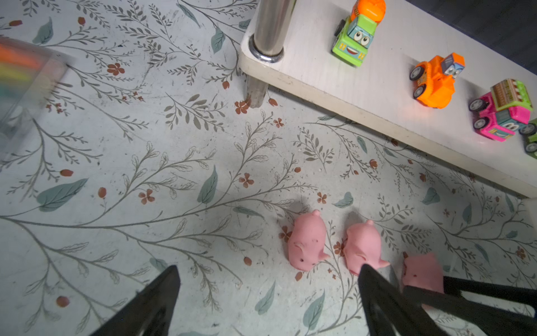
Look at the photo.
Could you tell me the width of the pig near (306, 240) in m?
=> 0.033 m
